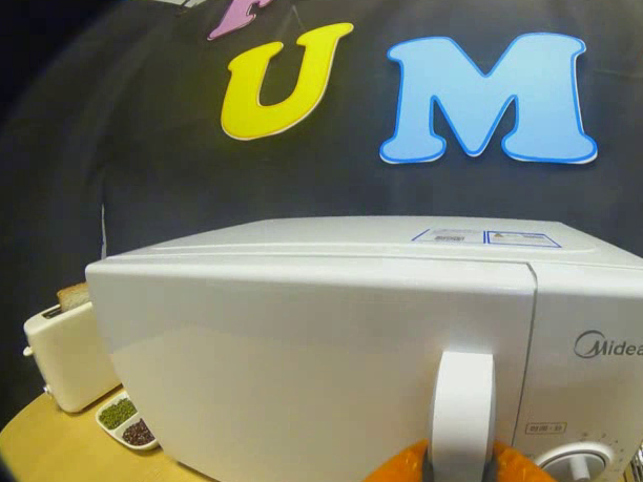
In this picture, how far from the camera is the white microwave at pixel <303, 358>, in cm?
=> Roughly 13.2 cm.
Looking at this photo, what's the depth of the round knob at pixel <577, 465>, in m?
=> Roughly 0.082 m.
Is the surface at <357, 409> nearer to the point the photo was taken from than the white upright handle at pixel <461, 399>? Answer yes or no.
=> No.
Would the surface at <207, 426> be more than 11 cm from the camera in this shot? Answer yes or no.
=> Yes.
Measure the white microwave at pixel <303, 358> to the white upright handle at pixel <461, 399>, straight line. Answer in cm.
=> Roughly 6.6 cm.
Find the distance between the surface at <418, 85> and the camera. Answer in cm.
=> Roughly 51.8 cm.
